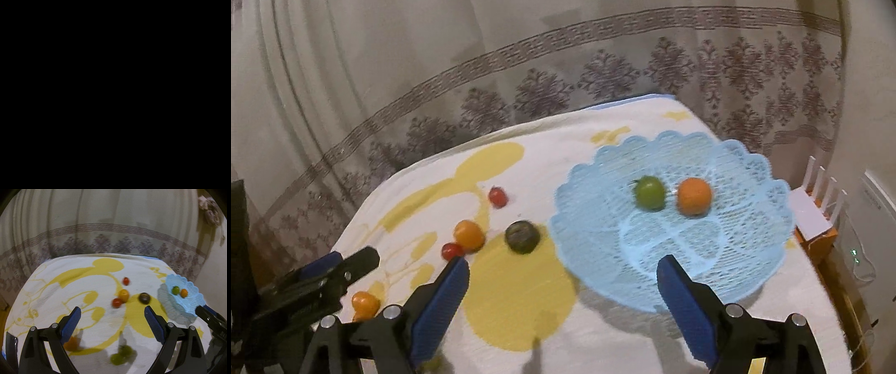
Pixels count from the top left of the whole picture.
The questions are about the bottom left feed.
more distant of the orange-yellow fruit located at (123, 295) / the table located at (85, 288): table
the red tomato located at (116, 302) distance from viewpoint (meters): 0.237
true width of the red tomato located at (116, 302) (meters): 0.031
